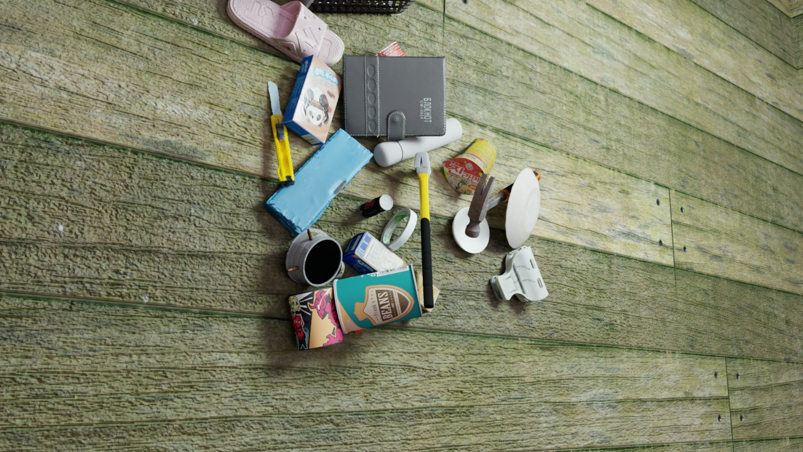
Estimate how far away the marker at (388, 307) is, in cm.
110.0
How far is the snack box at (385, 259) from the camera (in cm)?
114.0
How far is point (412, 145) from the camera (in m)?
1.210
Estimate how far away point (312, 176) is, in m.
1.065
